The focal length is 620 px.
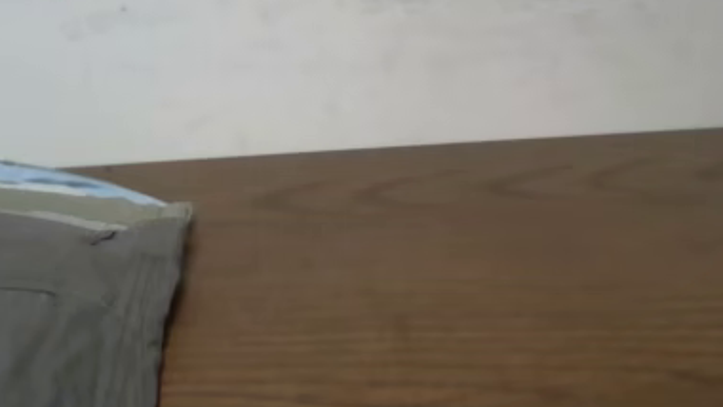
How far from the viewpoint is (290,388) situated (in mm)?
336

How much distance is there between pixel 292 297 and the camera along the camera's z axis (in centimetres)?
41.1

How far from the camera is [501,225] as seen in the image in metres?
0.49

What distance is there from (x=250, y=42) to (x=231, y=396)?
1.129ft

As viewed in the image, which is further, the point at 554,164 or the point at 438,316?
the point at 554,164

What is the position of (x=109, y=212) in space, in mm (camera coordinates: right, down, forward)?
(-188, 7, 462)

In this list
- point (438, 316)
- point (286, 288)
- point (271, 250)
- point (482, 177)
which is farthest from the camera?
point (482, 177)

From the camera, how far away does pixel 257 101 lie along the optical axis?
1.943 ft

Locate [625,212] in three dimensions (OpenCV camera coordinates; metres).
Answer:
(0.215, 0.007, 0.502)

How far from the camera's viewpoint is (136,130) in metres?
0.59

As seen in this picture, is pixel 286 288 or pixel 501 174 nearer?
pixel 286 288

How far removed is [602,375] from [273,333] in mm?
193

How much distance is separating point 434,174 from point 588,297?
8.24 inches

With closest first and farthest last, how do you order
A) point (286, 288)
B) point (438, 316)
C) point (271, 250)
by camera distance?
point (438, 316) → point (286, 288) → point (271, 250)

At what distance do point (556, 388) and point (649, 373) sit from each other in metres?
0.06

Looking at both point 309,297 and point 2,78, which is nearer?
point 309,297

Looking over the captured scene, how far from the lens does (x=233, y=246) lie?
47.0 centimetres

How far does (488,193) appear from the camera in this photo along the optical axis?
0.54m

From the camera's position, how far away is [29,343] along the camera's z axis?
0.981 ft

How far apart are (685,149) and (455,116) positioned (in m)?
0.23

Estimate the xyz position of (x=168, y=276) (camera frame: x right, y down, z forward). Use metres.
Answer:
(-0.123, 0.047, 0.392)

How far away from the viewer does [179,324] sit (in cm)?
39.0

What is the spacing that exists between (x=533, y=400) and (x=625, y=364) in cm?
6.3
